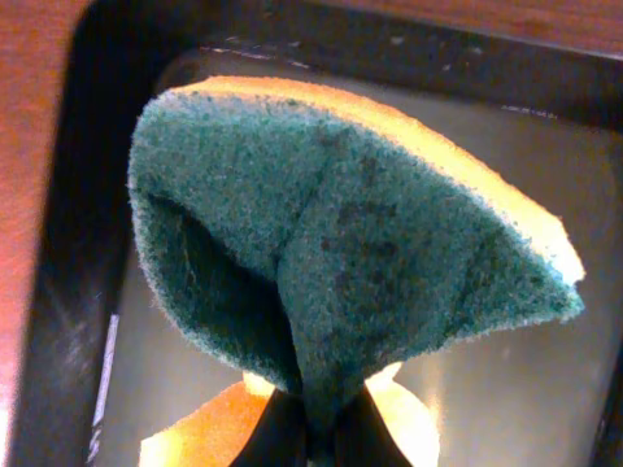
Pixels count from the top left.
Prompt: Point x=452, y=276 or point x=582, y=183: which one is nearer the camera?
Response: point x=452, y=276

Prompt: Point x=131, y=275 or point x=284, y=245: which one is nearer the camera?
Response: point x=284, y=245

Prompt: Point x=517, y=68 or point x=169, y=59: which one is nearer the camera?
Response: point x=517, y=68

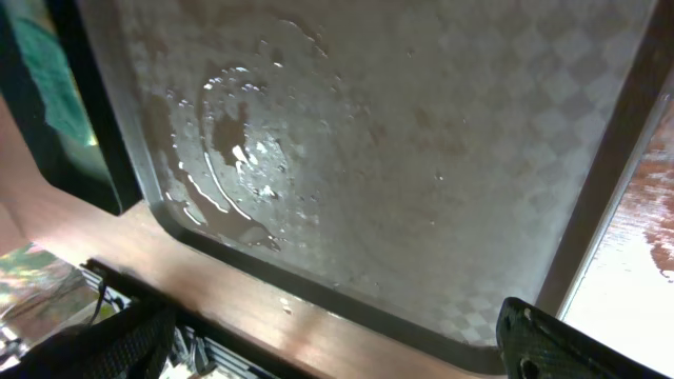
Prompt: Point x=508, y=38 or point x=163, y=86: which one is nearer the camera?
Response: point x=508, y=38

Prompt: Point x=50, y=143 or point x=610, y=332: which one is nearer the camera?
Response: point x=610, y=332

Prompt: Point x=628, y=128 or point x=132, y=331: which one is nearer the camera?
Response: point x=132, y=331

